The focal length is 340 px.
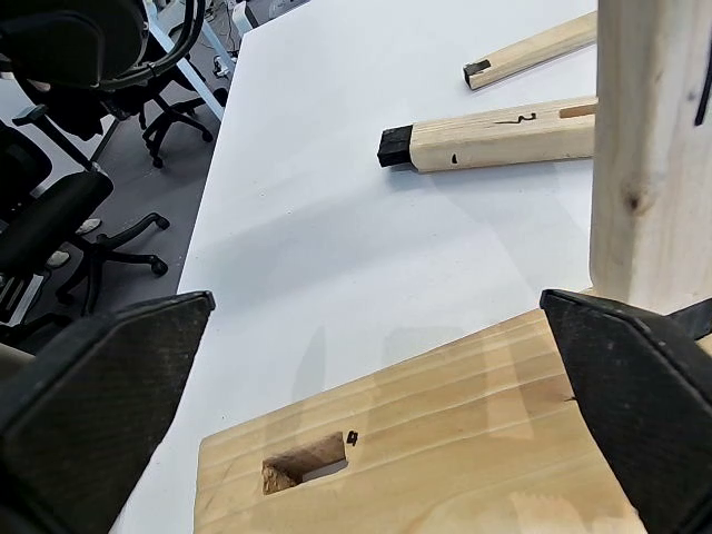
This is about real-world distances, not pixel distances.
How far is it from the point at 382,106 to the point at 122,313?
30.6cm

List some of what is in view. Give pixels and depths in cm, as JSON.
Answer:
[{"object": "board", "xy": [445, 444], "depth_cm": 12.0}]

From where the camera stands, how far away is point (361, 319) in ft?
0.645

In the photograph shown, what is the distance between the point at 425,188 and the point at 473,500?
0.611 ft

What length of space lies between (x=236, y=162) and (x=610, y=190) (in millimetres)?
347

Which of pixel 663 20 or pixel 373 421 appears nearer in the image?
pixel 663 20

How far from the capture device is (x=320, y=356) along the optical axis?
0.632 ft

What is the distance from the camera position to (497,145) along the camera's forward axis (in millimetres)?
211

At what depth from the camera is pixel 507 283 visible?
17.7cm

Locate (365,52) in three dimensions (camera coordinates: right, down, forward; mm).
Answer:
(-6, -263, 388)

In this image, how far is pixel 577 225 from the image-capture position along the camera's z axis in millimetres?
181

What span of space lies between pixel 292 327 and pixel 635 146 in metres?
0.183

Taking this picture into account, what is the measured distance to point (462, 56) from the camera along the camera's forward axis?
1.023 feet

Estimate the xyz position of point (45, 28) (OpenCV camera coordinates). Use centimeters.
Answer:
(-14.0, -10.9, 14.0)

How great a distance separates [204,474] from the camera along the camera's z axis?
0.149 m

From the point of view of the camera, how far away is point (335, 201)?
0.864ft

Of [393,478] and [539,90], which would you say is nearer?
[393,478]
